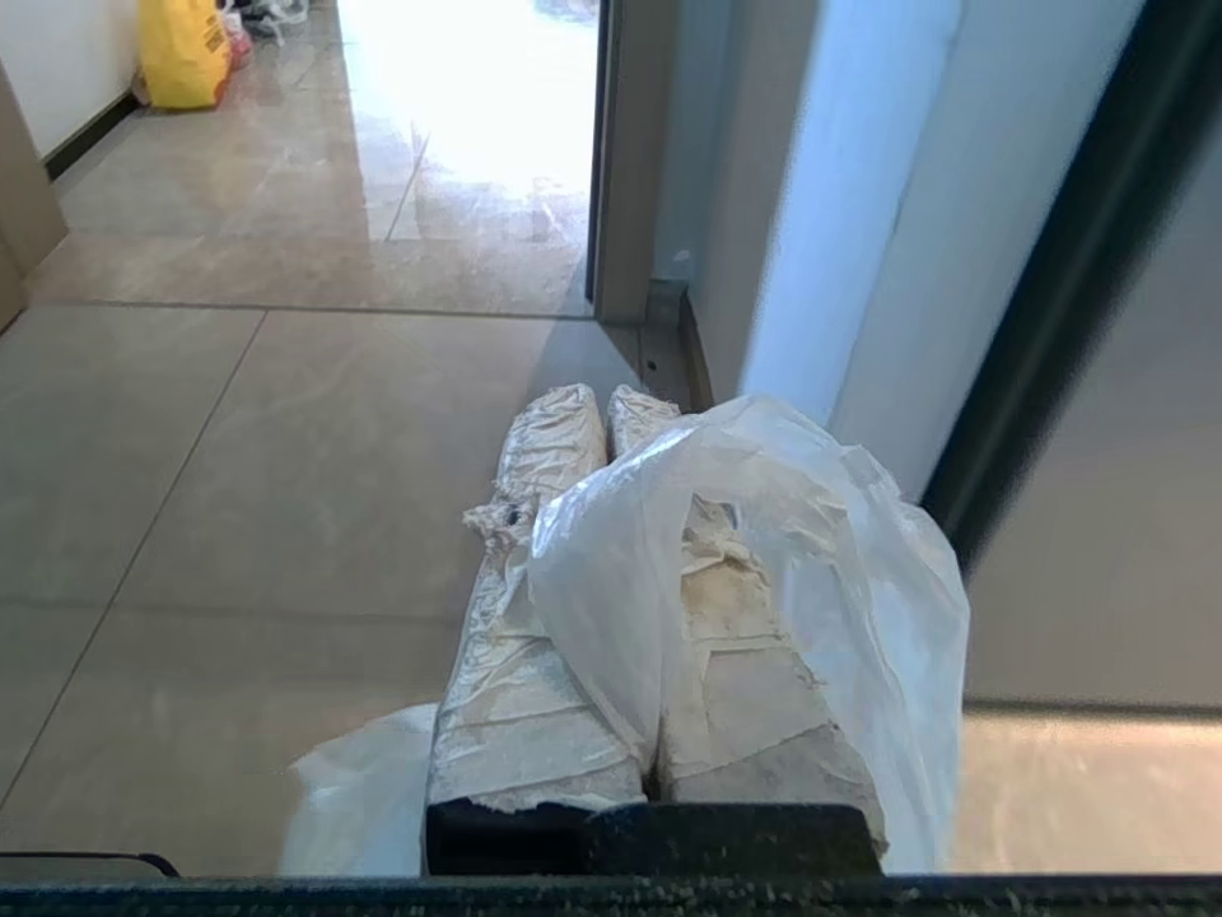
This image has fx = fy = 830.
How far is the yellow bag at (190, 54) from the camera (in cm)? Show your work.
True span ≈ 20.9 cm
Edge pixels: (140, 54), (228, 54)
Span in pixels = 228 - 140 = 88 px
Distance from the camera = focal length * true span / span in pixels = 830 * 20.9 / 88 = 197.1 cm
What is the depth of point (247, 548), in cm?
99.4
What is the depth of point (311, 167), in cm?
180.8
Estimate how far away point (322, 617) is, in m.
0.919
